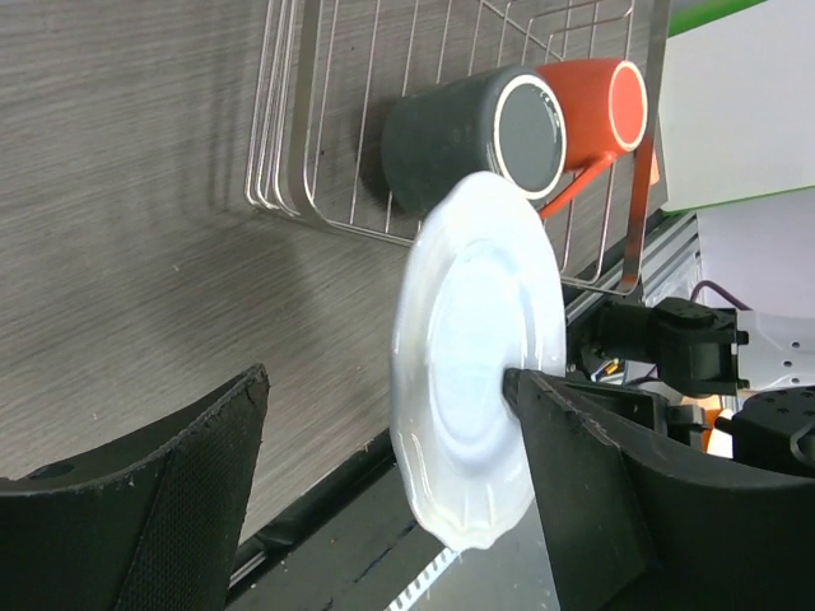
1. Lateral offset, tool tip to the dish rack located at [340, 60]?
A. 4.0 cm right
B. 4.0 cm left
B. 4.0 cm left
2. Left/right offset of the plate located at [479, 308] with respect to the end effector?
A. 3.3 cm right
B. 3.3 cm left
A. 3.3 cm right
3. For alignment with the orange mug, is a rightward move of the end effector required?
A. Yes
B. No
A. Yes
4. How far in front of the tool tip does the orange mug sit along the tool axis, ignoring sideways offset?
A. 22.2 cm
B. 12.5 cm
A. 22.2 cm
5. Find the depth of the plate.
A. 7.4 cm
B. 12.3 cm
C. 20.5 cm
D. 4.4 cm
C. 20.5 cm
